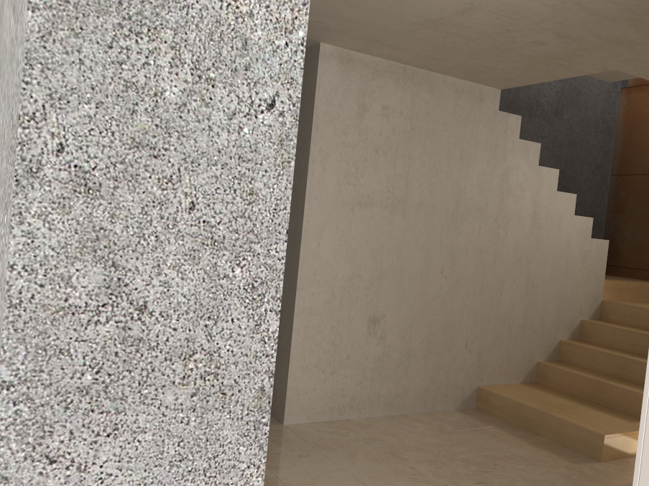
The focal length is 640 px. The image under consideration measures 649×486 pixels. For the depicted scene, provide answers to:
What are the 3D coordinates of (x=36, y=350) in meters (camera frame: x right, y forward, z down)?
(-0.19, 0.43, 0.07)

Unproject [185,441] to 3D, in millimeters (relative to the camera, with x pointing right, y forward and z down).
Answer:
(-106, 486, 151)

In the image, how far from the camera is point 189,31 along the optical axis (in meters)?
0.46

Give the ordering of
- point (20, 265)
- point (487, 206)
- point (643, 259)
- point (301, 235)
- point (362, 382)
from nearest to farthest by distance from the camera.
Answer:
point (20, 265)
point (301, 235)
point (362, 382)
point (487, 206)
point (643, 259)

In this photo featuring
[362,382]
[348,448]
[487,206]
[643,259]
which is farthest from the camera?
[643,259]

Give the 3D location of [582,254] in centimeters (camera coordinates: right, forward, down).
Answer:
(224, 551, 10)

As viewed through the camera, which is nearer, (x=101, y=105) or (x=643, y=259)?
(x=101, y=105)

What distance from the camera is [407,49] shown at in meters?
4.06

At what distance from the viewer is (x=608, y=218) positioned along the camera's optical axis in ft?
22.4

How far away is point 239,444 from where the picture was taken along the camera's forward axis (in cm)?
51

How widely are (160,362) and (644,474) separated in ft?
7.03

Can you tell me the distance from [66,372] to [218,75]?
0.78ft

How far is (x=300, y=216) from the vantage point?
13.7ft

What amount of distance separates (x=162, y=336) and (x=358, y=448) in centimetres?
362

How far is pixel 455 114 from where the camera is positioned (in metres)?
4.69

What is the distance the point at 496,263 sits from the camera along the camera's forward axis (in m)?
5.01

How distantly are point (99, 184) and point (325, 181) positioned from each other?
3.78 meters

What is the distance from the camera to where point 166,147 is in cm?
46

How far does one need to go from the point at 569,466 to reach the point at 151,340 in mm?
4032

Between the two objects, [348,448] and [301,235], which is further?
[301,235]

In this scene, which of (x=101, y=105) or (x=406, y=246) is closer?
(x=101, y=105)

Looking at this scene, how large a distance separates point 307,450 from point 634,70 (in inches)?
122

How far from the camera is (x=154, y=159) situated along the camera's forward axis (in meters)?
0.46
